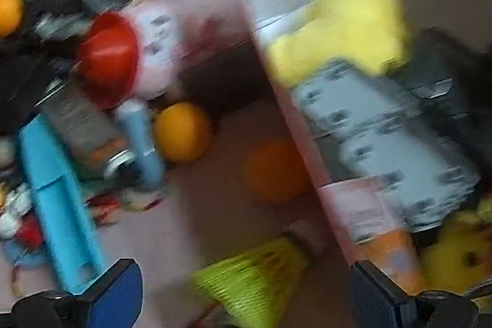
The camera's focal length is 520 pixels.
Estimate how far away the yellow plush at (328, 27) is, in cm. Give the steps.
Actual size ≈ 8.3 cm
Opposite edges: (283, 34), (403, 18)
Size in pixels = √((403 - 283)² + (34 - 18)²) = 121 px
Distance = focal length × actual size / size in pixels = 520 × 8.3 / 121 = 35.7 cm
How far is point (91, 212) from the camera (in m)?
0.364
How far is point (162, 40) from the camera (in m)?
0.360
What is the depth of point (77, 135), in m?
0.365
